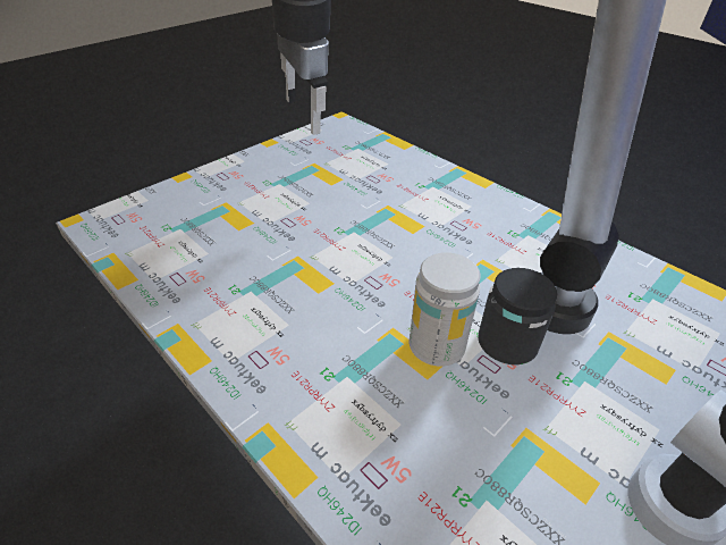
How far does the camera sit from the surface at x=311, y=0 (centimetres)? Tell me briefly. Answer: Approximately 56.8 cm.
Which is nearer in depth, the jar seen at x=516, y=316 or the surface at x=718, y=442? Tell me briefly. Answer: Looks like the surface at x=718, y=442.
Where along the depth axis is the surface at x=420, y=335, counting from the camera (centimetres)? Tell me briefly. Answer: Estimated at 55.9 cm.
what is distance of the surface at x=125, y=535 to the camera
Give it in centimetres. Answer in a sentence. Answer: The surface at x=125, y=535 sits about 114.1 cm away.
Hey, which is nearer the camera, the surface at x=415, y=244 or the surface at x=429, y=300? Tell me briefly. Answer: The surface at x=429, y=300, I think.
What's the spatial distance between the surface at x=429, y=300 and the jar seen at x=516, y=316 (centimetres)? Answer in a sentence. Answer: I'd say 10.2 cm.
